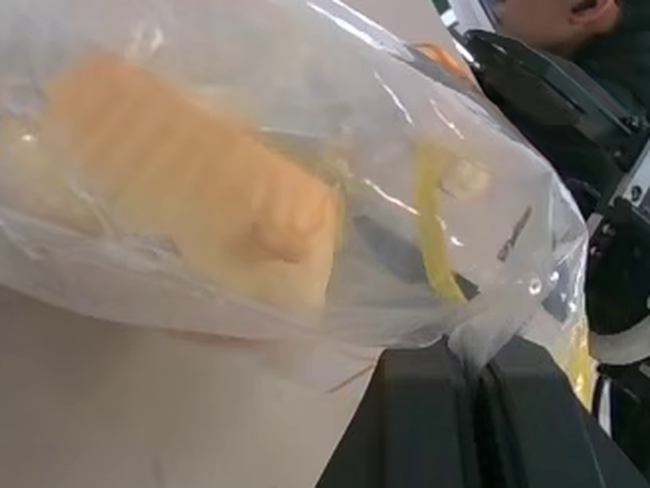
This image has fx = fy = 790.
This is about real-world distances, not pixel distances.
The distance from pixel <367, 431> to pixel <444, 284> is 4.2 cm.
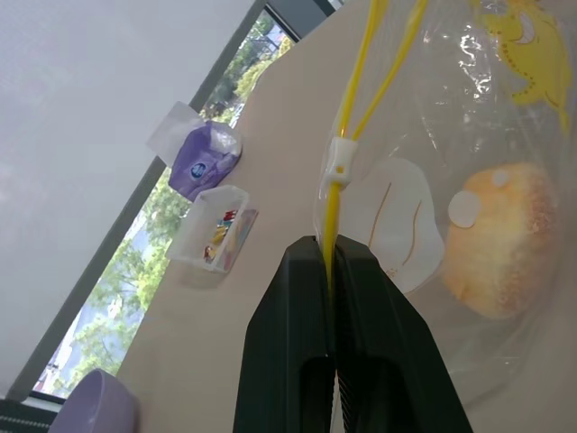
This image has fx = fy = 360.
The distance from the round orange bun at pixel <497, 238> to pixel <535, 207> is 2.0 cm.
